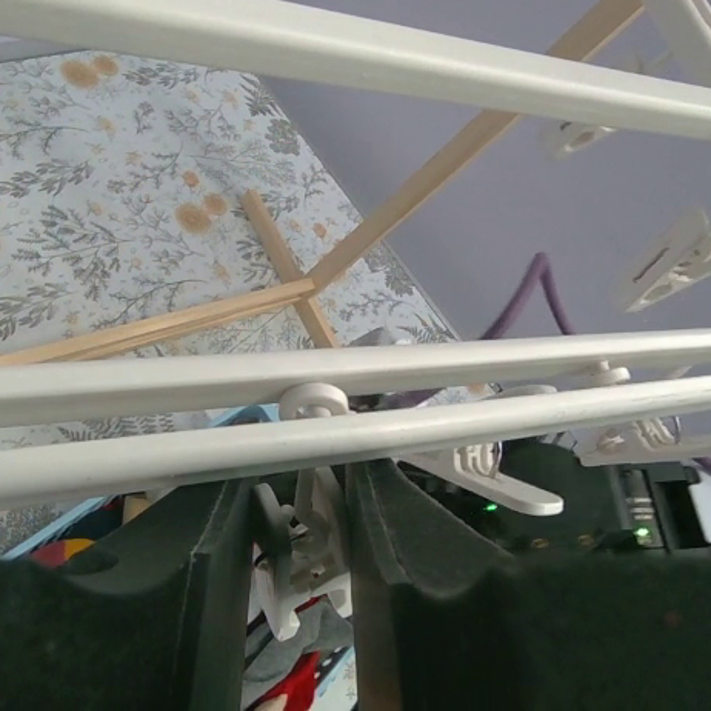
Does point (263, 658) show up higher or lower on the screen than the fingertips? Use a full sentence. Point (263, 658) is lower in the picture.
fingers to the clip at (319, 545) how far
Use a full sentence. Measured from the fingertips, the clip at (319, 545) is 2.9 centimeters away.
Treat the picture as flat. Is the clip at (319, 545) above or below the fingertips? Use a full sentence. In the picture, the clip at (319, 545) is below the fingertips.
